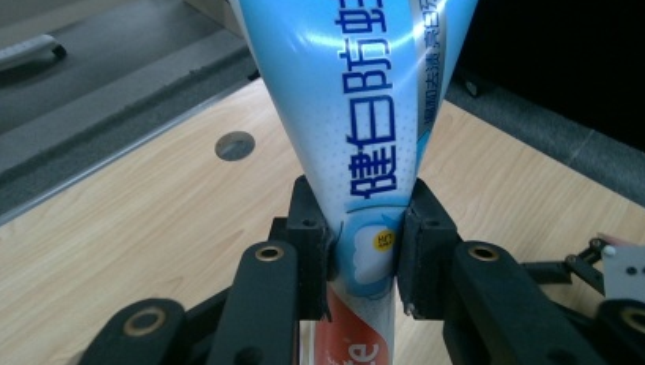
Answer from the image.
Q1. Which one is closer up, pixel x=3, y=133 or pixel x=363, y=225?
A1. pixel x=363, y=225

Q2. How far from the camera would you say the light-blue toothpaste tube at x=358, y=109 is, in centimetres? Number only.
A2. 7.1

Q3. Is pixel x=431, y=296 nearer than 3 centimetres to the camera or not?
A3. no

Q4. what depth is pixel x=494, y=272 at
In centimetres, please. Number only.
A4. 6.4

